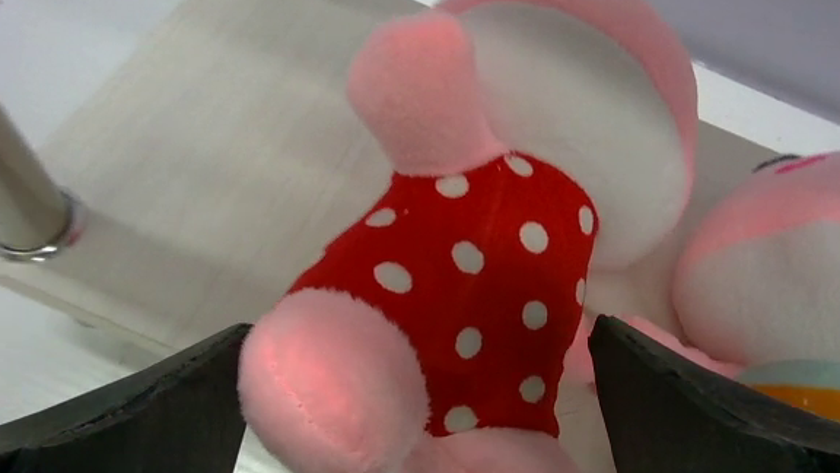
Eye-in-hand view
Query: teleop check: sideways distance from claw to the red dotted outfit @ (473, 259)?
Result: Right by 1.2 cm.
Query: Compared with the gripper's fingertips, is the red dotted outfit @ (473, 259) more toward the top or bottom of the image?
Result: Top.
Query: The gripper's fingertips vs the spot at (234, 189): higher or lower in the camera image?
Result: Lower.
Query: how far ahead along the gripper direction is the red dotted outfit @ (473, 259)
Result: 0.9 cm.
